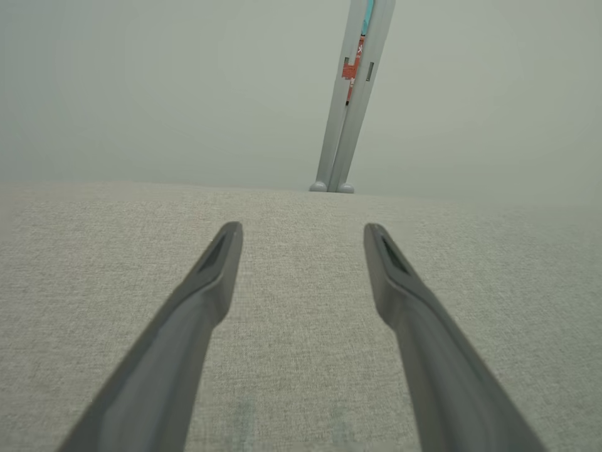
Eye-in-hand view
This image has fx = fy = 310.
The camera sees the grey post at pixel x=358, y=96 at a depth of 607 mm.
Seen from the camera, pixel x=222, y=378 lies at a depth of 169 mm.
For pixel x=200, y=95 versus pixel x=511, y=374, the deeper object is pixel x=200, y=95.
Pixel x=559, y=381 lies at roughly 200 mm from the camera.
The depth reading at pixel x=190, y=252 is 246 mm.
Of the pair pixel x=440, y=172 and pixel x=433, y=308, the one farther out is pixel x=440, y=172.
